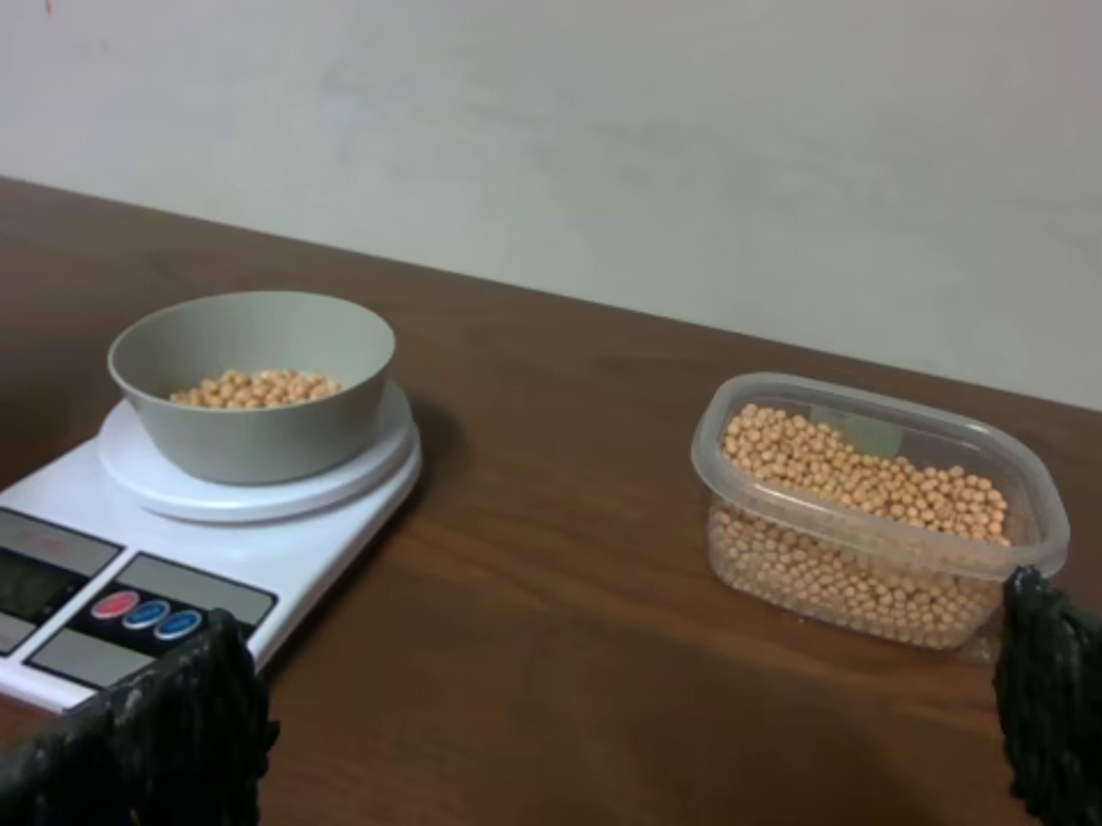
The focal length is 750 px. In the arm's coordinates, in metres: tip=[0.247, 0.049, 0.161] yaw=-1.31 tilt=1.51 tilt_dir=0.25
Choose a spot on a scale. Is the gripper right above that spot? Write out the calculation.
Scale: pixel (74, 577)
Going straight down, the gripper lands: below the image
Gap right in the image ≈ -0.193 m
Gap up in the image ≈ 0.157 m
Image right, in the arm's axes = (cos(yaw), sin(yaw)) = (cos(-1.31), sin(-1.31)) = (0.258, -0.966)
Image up, in the arm's axes = (-sin(yaw), cos(yaw)) = (0.966, 0.258)
Move = gap right · image right + gap up · image up = -0.193 · (0.258, -0.966) + 0.157 · (0.966, 0.258) = (0.102, 0.227) m
New position = tip + move = (0.247, 0.049) + (0.102, 0.227) = (0.349, 0.276) m
Length of the move = √(0.102² + 0.227²) = 0.249 m
Lined up (within 0.02 m)? 0.249 ≥ 0.02, so no
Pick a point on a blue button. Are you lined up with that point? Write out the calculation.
Blue button: pixel (145, 616)
Going straight down, the gripper lands: below the image
Gap right in the image ≈ -0.157 m
Gap up in the image ≈ 0.141 m
Image right, in the arm's axes = (cos(yaw), sin(yaw)) = (cos(-1.31), sin(-1.31)) = (0.258, -0.966)
Image up, in the arm's axes = (-sin(yaw), cos(yaw)) = (0.966, 0.258)
Move = gap right · image right + gap up · image up = -0.157 · (0.258, -0.966) + 0.141 · (0.966, 0.258) = (0.096, 0.188) m
New position = tip + move = (0.247, 0.049) + (0.096, 0.188) = (0.343, 0.237) m
Length of the move = √(0.096² + 0.188²) = 0.211 m
Lined up (within 0.02 m)? 0.211 ≥ 0.02, so no
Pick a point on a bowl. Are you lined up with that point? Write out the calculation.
Bowl: pixel (242, 331)
Going straight down, the gripper lands: below the image
Gap right in the image ≈ -0.177 m
Gap up in the image ≈ 0.284 m
Image right, in the arm's axes = (cos(yaw), sin(yaw)) = (cos(-1.31), sin(-1.31)) = (0.258, -0.966)
Image up, in the arm's axes = (-sin(yaw), cos(yaw)) = (0.966, 0.258)
Move = gap right · image right + gap up · image up = -0.177 · (0.258, -0.966) + 0.284 · (0.966, 0.258) = (0.229, 0.244) m
New position = tip + move = (0.247, 0.049) + (0.229, 0.244) = (0.476, 0.293) m
Length of the move = √(0.229² + 0.244²) = 0.335 m
Lined up (within 0.02 m)? 0.335 ≥ 0.02, so no
